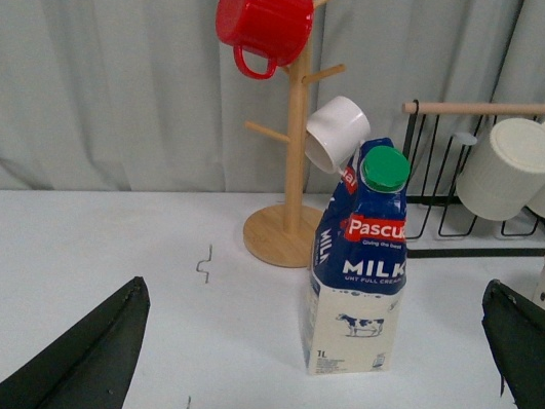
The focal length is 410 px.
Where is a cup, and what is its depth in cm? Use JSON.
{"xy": [265, 15], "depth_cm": 35.3}
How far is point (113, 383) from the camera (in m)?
0.083
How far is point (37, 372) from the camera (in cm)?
6.8
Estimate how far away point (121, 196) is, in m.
0.622
